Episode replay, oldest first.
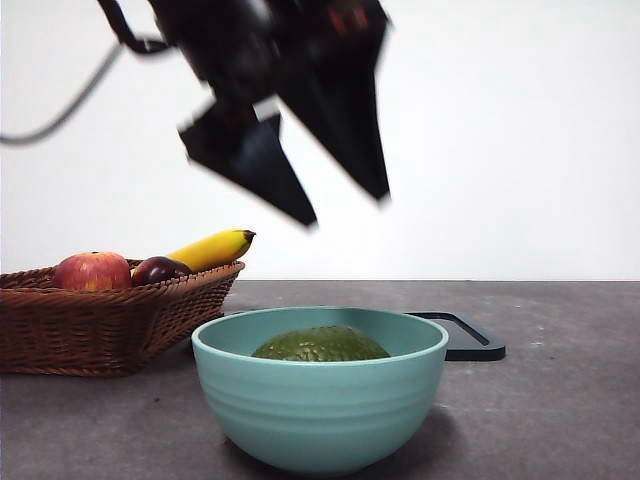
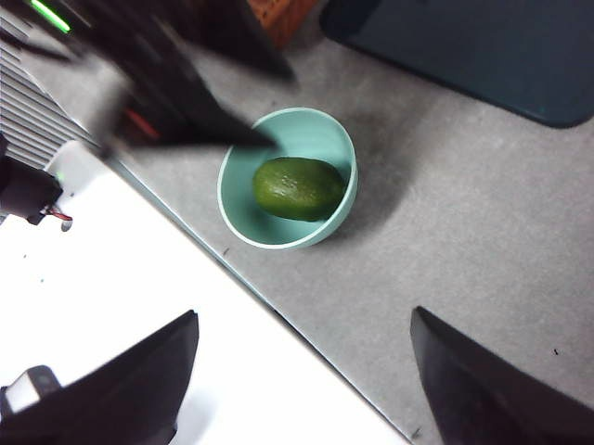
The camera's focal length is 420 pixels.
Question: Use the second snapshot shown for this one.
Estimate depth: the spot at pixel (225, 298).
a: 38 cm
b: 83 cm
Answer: a

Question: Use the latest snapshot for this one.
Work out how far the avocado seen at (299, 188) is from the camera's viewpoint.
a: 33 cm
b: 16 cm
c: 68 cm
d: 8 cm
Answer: a

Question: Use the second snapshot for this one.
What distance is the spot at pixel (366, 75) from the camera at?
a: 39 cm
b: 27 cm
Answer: a

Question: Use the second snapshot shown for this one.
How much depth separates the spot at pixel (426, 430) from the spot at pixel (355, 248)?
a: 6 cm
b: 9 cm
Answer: a

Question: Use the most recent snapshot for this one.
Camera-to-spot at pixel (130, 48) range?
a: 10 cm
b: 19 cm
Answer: b

